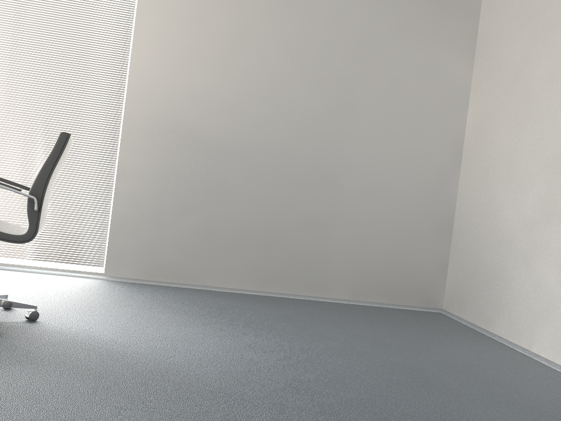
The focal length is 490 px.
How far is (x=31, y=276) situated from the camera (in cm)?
389

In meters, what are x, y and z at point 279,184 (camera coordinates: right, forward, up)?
(-0.01, 4.35, 0.23)

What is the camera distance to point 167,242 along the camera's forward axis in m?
4.22

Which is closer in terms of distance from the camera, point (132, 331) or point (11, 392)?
point (11, 392)

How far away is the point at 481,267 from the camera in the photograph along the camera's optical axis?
4039 mm

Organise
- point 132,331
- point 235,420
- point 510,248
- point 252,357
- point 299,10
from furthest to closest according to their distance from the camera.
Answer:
point 299,10, point 510,248, point 132,331, point 252,357, point 235,420

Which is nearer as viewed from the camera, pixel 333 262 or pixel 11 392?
pixel 11 392

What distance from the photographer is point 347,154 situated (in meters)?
4.43

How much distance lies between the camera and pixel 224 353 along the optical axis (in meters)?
2.54

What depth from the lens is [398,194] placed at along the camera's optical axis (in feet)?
14.8

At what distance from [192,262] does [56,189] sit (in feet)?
4.27

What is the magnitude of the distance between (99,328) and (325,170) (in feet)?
7.96

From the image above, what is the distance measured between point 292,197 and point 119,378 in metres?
2.59

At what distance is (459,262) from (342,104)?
1.78 m

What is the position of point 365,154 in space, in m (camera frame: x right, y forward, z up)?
(0.78, 4.45, 0.51)

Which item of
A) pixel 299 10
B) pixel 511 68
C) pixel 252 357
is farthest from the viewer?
pixel 299 10

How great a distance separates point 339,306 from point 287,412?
7.87 ft

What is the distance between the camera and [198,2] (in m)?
4.20

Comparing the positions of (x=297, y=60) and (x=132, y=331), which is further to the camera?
(x=297, y=60)

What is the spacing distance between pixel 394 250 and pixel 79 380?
3.17 m

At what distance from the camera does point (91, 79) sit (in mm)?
4162

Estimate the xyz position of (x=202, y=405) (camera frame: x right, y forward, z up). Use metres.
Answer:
(-0.30, 1.88, -0.75)

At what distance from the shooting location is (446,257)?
459 cm
